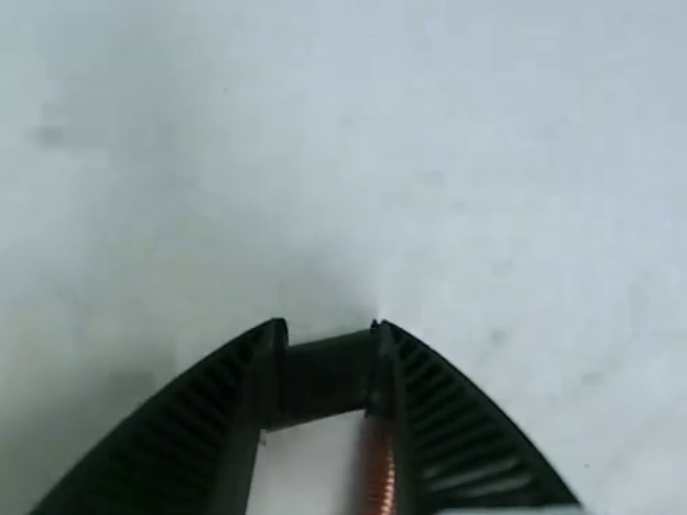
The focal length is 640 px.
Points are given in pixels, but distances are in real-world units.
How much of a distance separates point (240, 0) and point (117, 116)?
5.7 cm

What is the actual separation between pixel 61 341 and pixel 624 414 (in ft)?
0.463

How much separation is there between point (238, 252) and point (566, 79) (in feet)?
0.356

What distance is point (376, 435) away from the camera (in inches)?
6.04

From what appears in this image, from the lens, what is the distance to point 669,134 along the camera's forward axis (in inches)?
7.25

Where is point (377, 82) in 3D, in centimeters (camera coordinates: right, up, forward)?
(1.1, 5.4, 19.5)

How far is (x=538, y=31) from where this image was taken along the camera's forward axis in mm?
195

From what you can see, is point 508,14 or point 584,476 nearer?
point 584,476

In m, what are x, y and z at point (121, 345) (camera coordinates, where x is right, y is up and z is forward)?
(-0.056, -0.022, 0.161)

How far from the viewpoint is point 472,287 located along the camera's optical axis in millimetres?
170

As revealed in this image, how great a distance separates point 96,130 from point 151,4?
0.166ft

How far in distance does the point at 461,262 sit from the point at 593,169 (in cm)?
4.7

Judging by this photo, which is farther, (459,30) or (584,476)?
(459,30)

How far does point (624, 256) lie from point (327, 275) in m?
0.080

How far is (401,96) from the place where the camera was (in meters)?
0.192

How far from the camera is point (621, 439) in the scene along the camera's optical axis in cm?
15.7

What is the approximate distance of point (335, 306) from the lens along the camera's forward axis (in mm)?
166

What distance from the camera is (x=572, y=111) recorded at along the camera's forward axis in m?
0.186

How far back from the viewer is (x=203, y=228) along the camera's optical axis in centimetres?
17.3

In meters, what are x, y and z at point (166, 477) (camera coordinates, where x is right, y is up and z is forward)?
(-0.025, -0.031, 0.090)
